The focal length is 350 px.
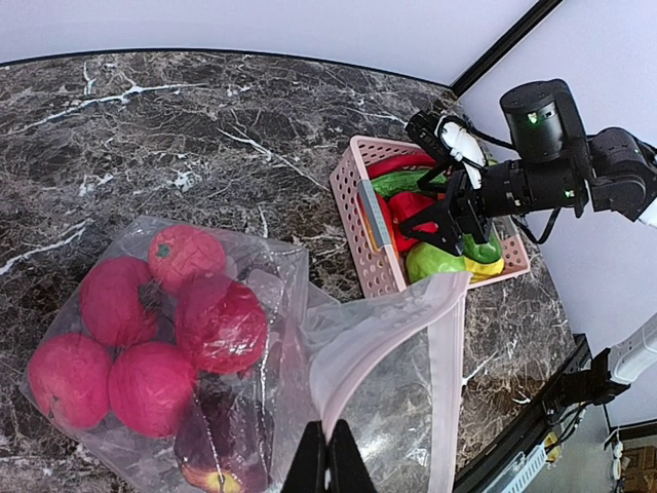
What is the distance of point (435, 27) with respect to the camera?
626mm

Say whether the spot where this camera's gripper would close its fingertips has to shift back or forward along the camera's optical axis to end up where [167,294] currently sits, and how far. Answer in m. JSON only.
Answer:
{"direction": "forward", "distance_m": 0.178}

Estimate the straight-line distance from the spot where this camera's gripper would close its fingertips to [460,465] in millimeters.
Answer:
422

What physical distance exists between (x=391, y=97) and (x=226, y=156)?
394 millimetres

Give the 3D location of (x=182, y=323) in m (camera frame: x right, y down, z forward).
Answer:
(-0.103, 0.056, 0.246)

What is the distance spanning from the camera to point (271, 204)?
419 mm

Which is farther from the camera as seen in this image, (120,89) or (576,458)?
(576,458)

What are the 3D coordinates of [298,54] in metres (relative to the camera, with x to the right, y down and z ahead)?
(-0.040, -0.363, 0.596)

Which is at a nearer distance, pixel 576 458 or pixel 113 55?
pixel 113 55

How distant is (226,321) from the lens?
24.5cm

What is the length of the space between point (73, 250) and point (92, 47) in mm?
340

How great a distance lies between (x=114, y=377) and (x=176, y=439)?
0.063 metres

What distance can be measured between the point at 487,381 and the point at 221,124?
0.528 meters

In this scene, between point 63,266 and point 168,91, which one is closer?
point 63,266

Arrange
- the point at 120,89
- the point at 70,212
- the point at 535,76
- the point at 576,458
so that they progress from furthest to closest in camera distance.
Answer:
the point at 535,76 > the point at 576,458 > the point at 120,89 > the point at 70,212

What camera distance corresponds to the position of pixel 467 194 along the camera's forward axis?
323 millimetres

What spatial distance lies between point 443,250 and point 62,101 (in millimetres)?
503

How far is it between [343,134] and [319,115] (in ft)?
0.156

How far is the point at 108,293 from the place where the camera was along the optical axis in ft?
0.788

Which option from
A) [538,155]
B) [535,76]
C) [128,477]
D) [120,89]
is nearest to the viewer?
[128,477]

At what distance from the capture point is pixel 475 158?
33.6 centimetres

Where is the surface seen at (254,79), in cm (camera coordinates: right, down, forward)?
(-10.1, -26.0, 49.7)

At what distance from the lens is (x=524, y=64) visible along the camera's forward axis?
697 mm

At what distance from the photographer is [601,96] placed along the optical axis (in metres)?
0.555

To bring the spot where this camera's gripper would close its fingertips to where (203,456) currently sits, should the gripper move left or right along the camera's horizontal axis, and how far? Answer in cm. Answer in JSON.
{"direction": "left", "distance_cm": 8.7}

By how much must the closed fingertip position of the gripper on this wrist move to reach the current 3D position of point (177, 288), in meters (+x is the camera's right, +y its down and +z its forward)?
(-0.119, -0.021, 0.179)

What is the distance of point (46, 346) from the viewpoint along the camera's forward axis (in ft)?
0.678
